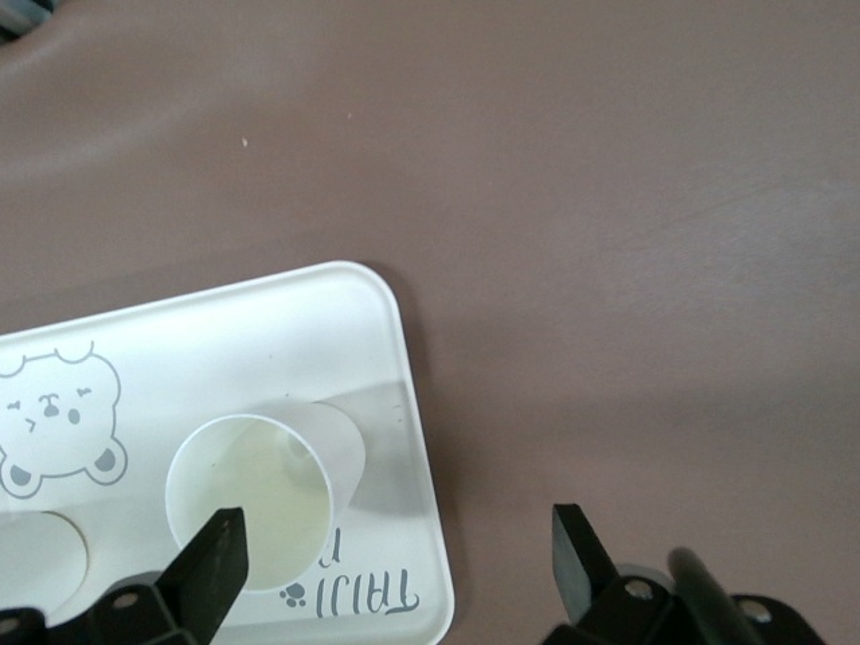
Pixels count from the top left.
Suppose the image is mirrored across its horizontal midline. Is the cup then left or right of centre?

left

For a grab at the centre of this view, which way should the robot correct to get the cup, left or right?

left

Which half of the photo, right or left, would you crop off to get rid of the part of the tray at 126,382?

left

